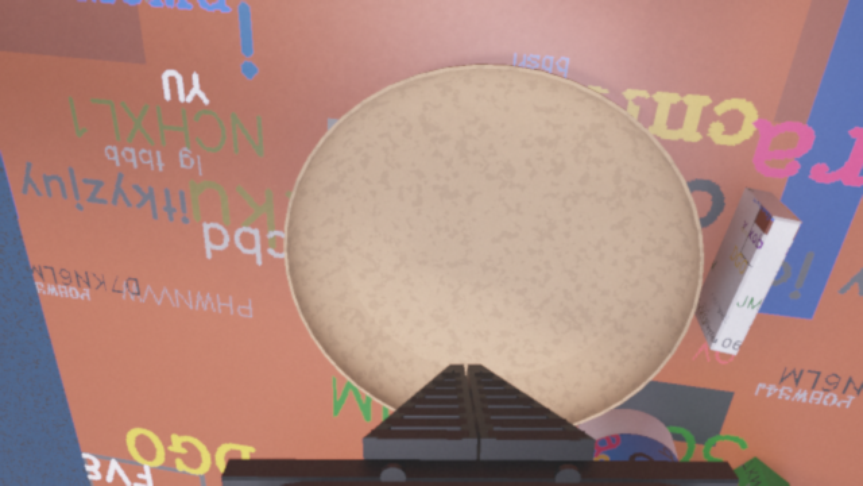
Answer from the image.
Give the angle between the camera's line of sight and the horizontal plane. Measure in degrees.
63

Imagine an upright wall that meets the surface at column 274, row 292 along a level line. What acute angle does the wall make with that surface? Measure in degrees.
90

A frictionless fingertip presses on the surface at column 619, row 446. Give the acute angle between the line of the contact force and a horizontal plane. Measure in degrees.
0

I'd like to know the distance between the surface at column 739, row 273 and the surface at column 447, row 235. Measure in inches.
4.0

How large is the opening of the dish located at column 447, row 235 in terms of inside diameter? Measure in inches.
5.7

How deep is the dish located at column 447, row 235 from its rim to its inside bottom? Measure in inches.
0.8

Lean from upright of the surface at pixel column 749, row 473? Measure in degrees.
0

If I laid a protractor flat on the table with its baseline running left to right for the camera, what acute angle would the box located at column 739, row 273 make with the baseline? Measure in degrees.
81

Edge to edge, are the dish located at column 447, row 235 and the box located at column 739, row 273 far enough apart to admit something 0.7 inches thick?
nope

